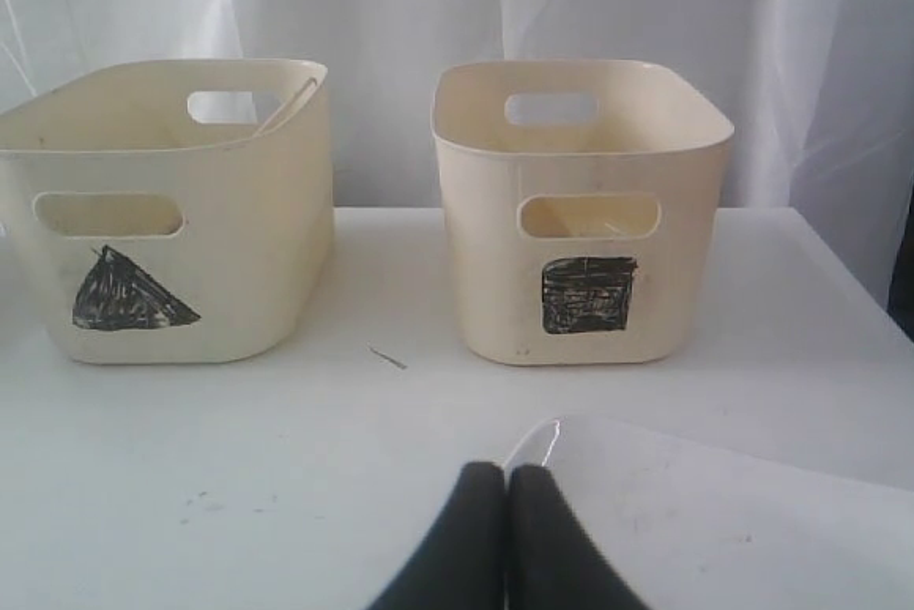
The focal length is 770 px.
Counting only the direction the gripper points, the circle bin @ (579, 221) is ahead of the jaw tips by thirty-six centimetres.
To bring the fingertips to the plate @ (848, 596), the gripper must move fifteen centimetres to the right, fifteen centimetres down and sixteen centimetres forward.
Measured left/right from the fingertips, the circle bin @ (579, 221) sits five centimetres to the right.
